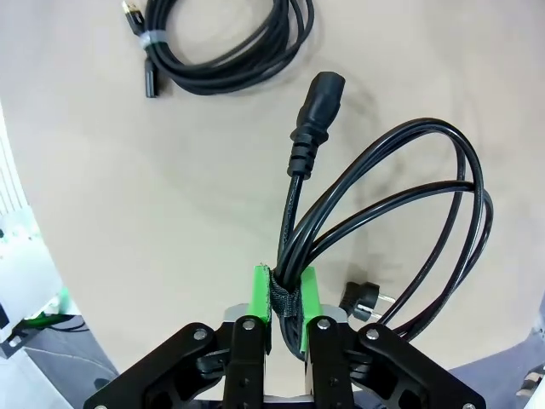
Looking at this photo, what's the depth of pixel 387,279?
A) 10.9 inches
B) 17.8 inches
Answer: A
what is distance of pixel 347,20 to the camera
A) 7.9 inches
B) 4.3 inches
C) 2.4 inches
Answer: A
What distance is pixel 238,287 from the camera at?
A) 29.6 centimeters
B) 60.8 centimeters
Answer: A
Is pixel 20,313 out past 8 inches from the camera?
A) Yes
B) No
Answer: A
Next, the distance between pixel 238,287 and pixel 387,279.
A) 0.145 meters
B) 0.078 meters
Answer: A
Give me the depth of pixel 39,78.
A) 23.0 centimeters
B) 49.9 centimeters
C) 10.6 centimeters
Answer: A
